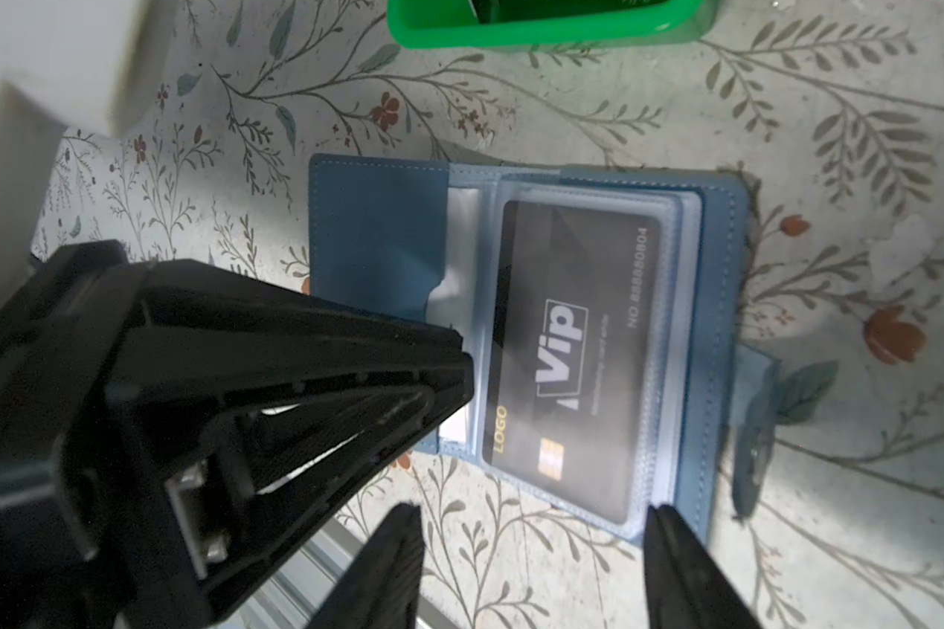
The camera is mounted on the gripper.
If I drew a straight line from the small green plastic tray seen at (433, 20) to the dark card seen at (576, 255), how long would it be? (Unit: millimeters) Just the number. 80
